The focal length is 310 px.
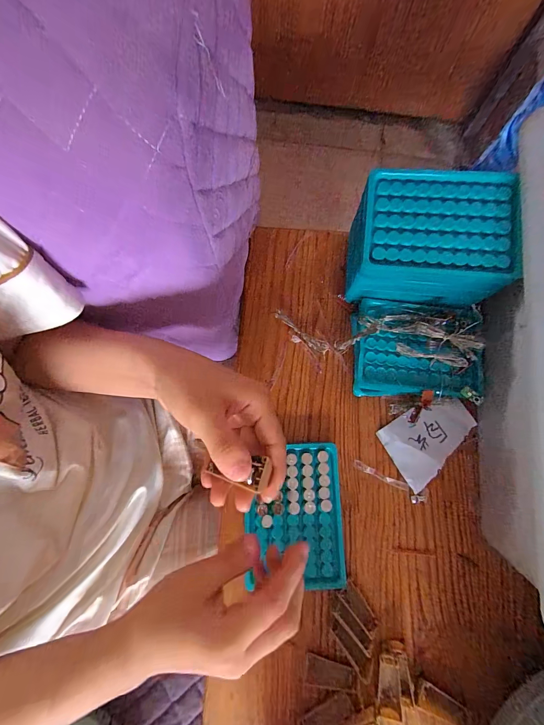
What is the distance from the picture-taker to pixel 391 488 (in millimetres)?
315

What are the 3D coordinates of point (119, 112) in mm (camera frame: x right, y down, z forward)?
(-67, -109, 134)

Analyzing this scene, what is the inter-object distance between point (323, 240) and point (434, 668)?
17.54 inches

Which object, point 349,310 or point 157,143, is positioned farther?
point 349,310

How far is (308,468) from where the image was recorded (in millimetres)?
308

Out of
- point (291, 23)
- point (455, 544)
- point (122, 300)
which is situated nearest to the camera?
point (122, 300)

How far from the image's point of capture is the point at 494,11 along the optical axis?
72.1cm

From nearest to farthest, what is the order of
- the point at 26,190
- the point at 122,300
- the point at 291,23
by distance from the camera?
the point at 26,190, the point at 122,300, the point at 291,23

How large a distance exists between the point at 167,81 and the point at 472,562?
43.5 cm

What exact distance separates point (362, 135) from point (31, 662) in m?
1.344

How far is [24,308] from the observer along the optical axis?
0.747 ft

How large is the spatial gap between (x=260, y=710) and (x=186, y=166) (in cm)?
43.6

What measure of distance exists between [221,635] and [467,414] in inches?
11.68

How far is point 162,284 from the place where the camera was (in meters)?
0.234

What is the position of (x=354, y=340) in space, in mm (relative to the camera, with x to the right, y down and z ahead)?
(85, -23, 317)

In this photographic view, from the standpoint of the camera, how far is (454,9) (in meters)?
0.723

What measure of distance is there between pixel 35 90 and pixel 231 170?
12.2cm

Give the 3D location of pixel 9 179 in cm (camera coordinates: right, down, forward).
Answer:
(-13.9, -9.7, 16.2)

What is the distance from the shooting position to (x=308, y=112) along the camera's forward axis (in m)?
0.953

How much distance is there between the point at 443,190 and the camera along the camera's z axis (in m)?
0.268

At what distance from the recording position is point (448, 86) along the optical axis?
0.902 metres

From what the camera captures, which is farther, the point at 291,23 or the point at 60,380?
the point at 291,23

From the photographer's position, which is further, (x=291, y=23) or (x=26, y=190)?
(x=291, y=23)
